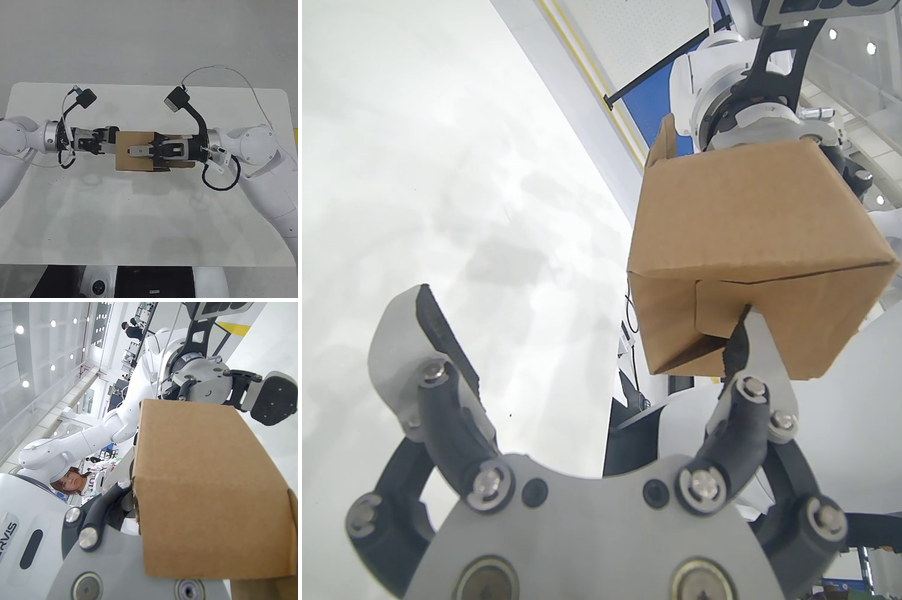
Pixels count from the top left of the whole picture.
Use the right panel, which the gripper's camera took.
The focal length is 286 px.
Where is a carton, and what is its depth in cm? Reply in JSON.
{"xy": [752, 223], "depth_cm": 9.9}
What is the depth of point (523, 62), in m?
0.498
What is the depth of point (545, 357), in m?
0.365
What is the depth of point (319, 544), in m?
0.148
